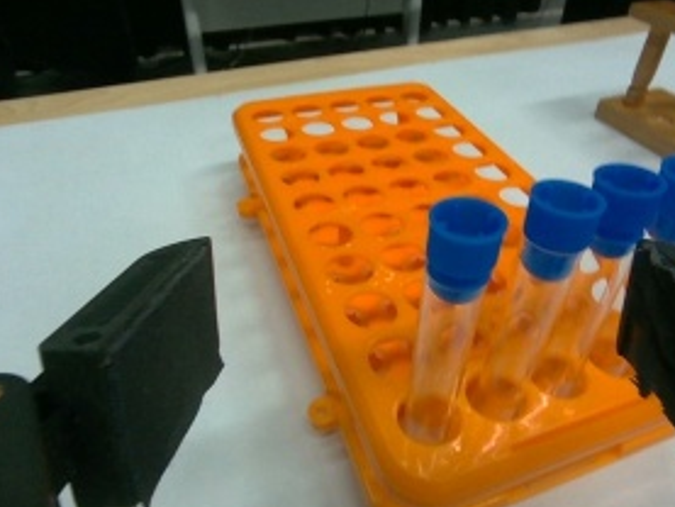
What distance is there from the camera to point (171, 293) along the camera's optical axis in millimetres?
82

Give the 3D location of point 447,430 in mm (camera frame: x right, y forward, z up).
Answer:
(31, 148, -50)

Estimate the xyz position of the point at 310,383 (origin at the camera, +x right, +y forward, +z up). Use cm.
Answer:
(-1.1, 21.9, -5.4)

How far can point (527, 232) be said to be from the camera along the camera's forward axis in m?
0.117

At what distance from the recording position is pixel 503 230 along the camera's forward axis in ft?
0.332

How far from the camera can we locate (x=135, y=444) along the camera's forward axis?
0.072 m

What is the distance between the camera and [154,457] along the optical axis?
0.255 feet

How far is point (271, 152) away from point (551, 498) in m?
0.193

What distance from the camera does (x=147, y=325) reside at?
0.247ft

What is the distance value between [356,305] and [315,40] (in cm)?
224.9

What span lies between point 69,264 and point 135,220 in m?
0.043

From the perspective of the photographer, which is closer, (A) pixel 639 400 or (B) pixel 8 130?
(A) pixel 639 400

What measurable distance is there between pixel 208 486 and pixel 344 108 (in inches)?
8.63

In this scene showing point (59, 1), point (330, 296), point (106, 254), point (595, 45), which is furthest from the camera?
point (59, 1)

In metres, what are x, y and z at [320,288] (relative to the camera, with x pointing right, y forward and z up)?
(-0.006, 0.192, -0.013)

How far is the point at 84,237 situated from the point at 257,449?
0.164m

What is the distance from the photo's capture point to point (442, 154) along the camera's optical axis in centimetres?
26.8

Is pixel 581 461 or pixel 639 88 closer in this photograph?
pixel 581 461

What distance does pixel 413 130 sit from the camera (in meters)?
0.287

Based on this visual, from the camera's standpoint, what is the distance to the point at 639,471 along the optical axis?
187 millimetres

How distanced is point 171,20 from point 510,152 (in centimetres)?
200.1

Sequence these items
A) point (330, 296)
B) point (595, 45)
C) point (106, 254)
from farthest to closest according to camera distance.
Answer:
1. point (595, 45)
2. point (106, 254)
3. point (330, 296)
